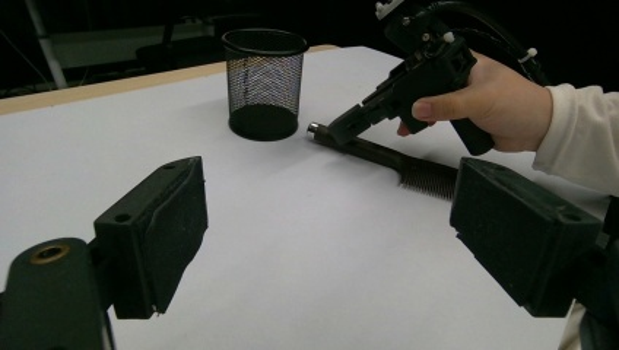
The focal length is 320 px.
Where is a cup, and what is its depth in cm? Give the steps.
Position in the image: (269, 114)
Edge pixels: (264, 28), (264, 140)
Size in the image = 140 - 28 = 112 px
True size ≈ 12.8 cm
Depth = focal length * true size / size in the image = 320 * 12.8 / 112 = 36.6 cm
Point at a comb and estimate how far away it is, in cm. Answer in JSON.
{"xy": [427, 177], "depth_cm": 32.1}
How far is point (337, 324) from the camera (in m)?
0.20
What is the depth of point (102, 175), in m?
0.28
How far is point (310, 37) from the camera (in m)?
1.57
